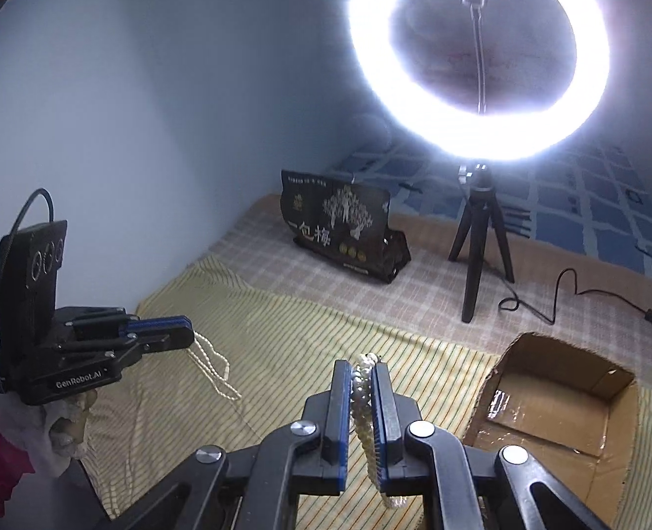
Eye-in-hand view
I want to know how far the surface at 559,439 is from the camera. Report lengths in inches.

I'd say 8.2 in.

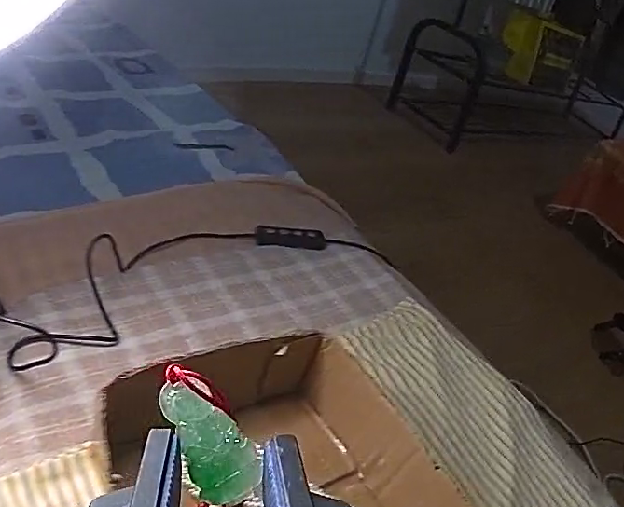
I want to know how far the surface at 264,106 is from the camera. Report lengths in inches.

I'd say 71.4 in.

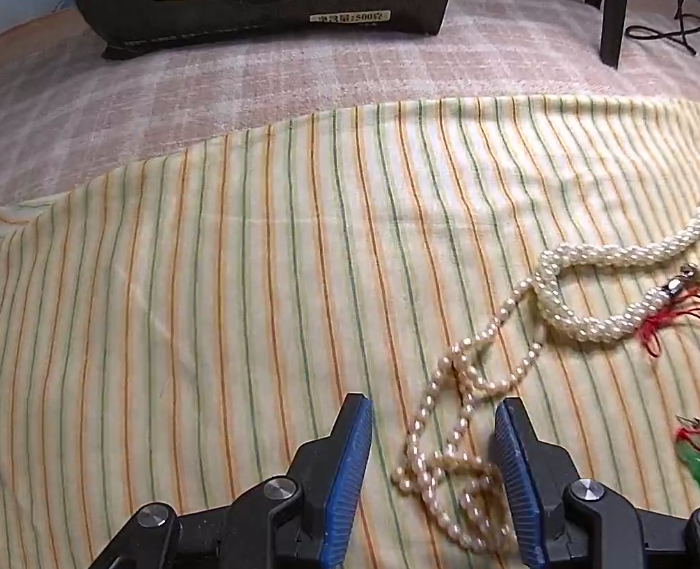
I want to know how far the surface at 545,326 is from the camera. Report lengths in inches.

I'd say 5.4 in.

